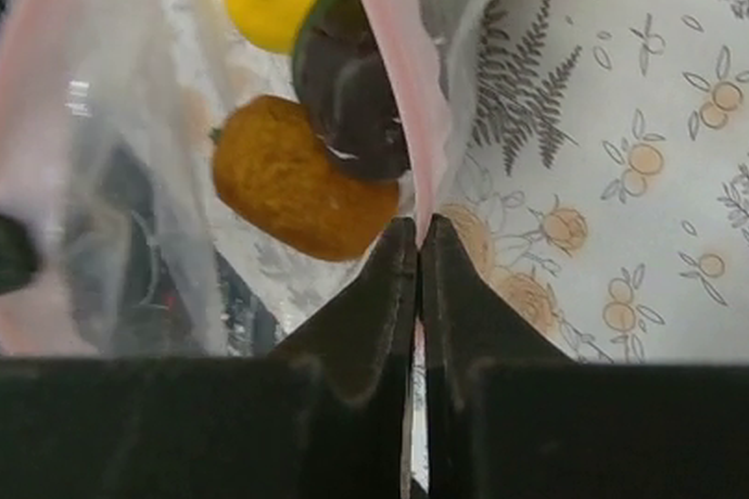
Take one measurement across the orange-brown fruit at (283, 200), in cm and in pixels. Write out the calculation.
Actual size ~ 3.5 cm
Endpoints: (261, 229), (326, 148)
Size in pixels = sqrt((326 - 261)**2 + (229 - 148)**2) = 104 px
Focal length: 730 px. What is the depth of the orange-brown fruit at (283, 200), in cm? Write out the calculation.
Distance = focal length * actual size / size in pixels = 730 * 3.5 / 104 = 24.6 cm
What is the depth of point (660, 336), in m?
0.27
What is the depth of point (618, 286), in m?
0.27
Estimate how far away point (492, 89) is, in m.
0.30
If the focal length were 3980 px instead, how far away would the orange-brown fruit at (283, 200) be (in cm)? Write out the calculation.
Distance = focal length * actual size / size in pixels = 3980 * 3.5 / 104 = 133.9 cm
